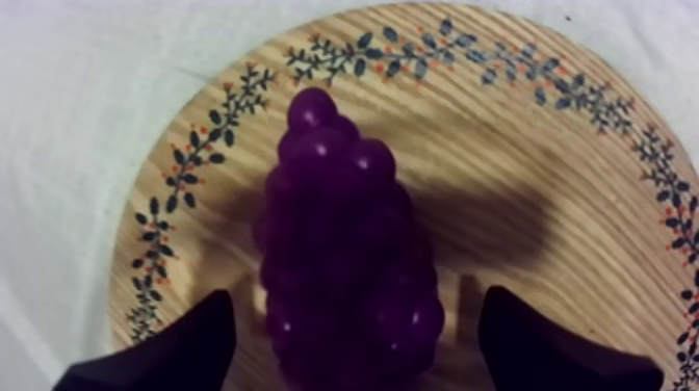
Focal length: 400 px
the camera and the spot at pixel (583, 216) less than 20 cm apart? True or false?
True
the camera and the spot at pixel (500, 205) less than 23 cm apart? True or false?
True
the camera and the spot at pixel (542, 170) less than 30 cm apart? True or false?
True
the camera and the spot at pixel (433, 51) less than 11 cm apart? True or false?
False
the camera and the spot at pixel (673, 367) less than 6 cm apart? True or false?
False
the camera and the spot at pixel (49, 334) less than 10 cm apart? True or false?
False
